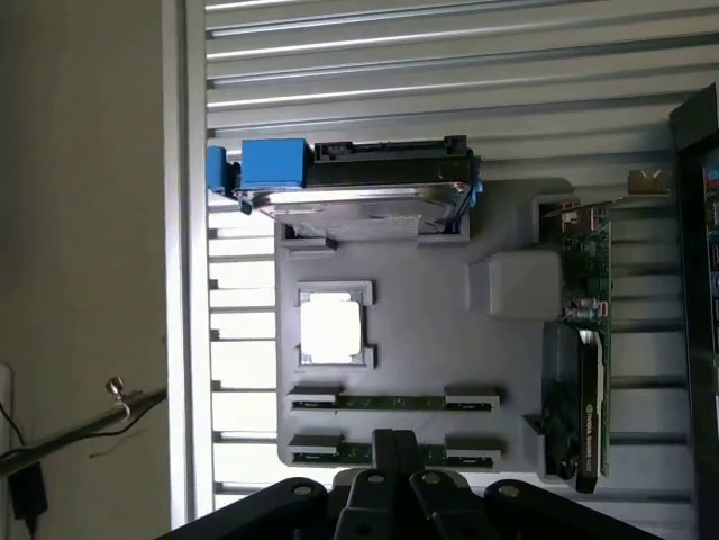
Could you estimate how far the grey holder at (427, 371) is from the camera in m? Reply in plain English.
The range from the camera to the grey holder at (427, 371) is 0.317 m.
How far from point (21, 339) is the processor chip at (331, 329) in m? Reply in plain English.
The processor chip at (331, 329) and point (21, 339) sit about 1.448 m from each other.
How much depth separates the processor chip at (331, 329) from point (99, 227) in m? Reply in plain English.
From the camera, point (99, 227) is more distant than the processor chip at (331, 329) by 0.991 m.
